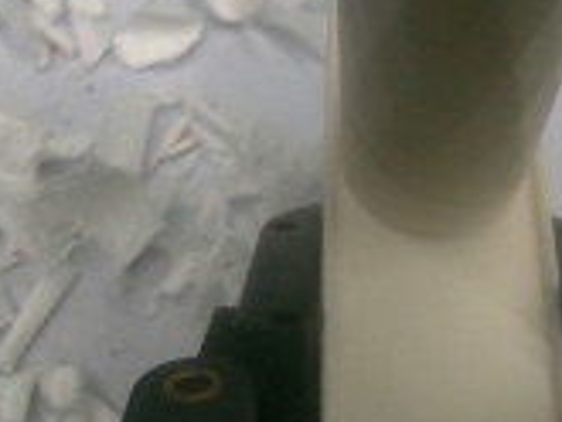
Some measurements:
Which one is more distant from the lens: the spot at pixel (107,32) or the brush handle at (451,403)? The spot at pixel (107,32)
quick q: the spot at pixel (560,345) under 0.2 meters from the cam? Yes
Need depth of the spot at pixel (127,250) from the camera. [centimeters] Approximately 18.8 centimeters
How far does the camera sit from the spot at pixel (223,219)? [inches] Approximately 7.8 inches
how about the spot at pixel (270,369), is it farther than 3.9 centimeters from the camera Yes
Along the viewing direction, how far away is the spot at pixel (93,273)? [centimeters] Approximately 18.3 centimeters
